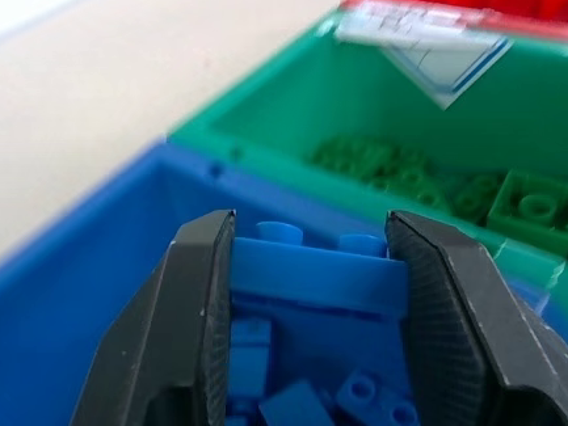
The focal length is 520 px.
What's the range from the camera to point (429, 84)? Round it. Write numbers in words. twenty-four centimetres
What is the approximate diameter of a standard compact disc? A standard compact disc is approximately 12 centimetres in diameter.
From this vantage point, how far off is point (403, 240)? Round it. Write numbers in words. nine centimetres
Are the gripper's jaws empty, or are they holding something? The gripper's jaws are holding a blue block.
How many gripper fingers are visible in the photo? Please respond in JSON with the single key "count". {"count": 2}
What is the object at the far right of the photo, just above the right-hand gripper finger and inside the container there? A green toy building brick
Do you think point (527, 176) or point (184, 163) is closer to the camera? point (184, 163)
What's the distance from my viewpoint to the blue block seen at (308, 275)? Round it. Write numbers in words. nine centimetres
